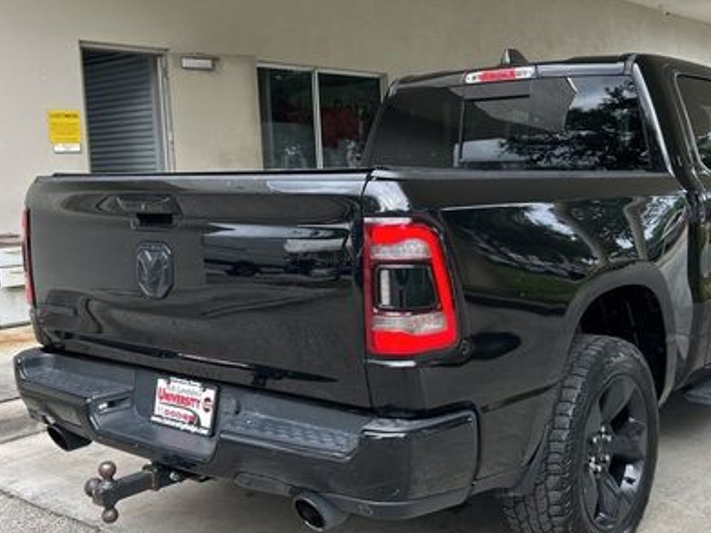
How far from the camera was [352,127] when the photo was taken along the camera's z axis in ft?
38.2

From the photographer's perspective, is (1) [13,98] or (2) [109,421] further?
(1) [13,98]

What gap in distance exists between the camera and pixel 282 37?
10331mm

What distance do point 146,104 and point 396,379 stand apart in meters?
7.70

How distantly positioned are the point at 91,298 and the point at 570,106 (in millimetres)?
2277

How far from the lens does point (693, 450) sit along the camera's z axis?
4.47 m

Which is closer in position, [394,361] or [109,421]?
[394,361]

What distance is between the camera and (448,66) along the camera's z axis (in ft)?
41.9

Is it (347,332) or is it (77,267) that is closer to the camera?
(347,332)

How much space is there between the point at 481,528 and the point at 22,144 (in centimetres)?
628

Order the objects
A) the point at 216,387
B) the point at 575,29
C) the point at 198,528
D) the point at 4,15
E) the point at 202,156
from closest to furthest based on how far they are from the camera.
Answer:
the point at 216,387, the point at 198,528, the point at 4,15, the point at 202,156, the point at 575,29

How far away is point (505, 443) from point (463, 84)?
218 centimetres

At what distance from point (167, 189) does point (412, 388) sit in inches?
45.1

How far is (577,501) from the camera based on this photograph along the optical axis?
306 cm

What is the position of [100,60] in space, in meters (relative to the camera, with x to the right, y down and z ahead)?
(-2.69, -2.19, 9.58)

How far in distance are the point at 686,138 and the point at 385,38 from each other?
8039 mm

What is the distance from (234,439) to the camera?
9.33 ft

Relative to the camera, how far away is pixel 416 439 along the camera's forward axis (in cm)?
251

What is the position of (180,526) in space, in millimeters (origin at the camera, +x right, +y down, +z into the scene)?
(-751, 1124, 3893)

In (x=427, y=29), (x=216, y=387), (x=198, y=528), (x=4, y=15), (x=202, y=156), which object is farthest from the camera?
(x=427, y=29)

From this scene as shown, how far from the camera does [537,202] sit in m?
2.97

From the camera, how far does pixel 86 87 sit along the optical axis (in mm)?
9565

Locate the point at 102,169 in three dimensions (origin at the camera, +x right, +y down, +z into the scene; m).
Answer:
(-2.73, -1.06, 9.80)
